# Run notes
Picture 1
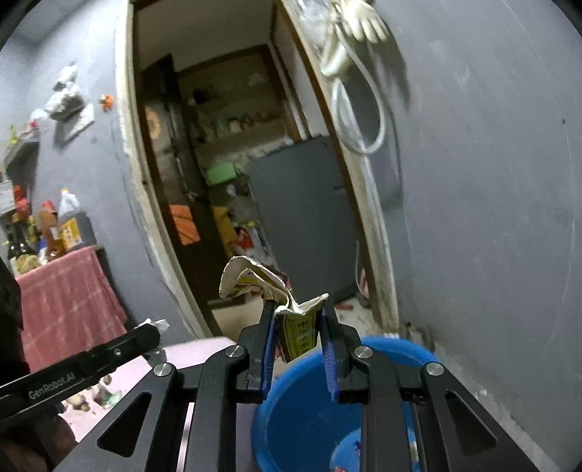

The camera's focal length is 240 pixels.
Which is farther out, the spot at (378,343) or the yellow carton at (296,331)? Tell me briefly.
Farther: the spot at (378,343)
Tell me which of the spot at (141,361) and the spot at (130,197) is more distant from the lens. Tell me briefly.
The spot at (130,197) is further.
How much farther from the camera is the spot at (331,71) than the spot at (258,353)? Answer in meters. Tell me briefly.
That's about 0.471 m.
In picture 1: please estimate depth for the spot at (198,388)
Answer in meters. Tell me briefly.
Depth: 0.058 m.
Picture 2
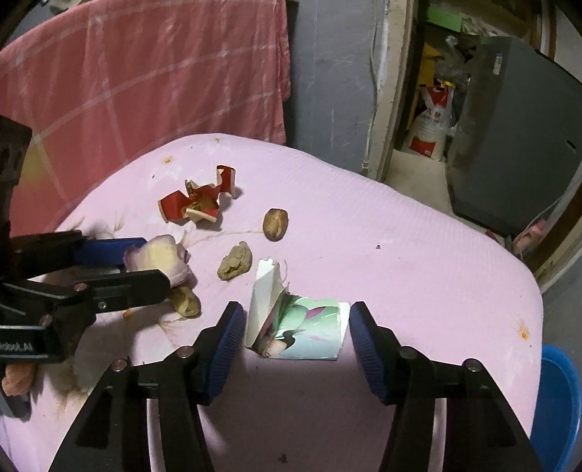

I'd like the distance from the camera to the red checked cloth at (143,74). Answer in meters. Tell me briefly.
About 0.207 m from the camera.
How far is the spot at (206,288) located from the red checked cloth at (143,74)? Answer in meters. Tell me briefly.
The distance is about 0.291 m.
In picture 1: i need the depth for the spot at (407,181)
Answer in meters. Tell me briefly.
Somewhere near 0.682 m.
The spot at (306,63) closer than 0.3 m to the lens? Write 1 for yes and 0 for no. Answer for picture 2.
0
